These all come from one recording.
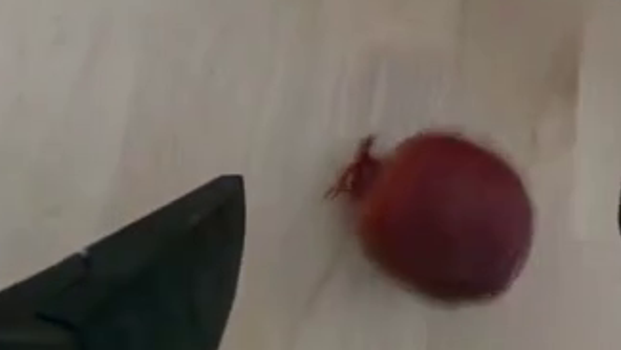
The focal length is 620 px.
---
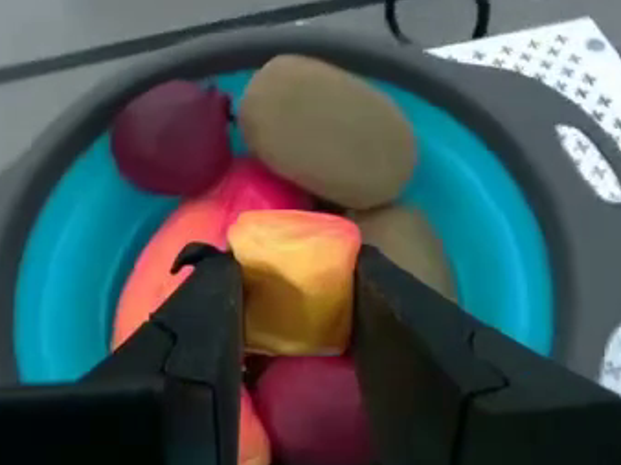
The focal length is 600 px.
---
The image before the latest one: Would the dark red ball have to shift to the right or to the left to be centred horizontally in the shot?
left

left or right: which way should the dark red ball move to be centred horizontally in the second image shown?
right

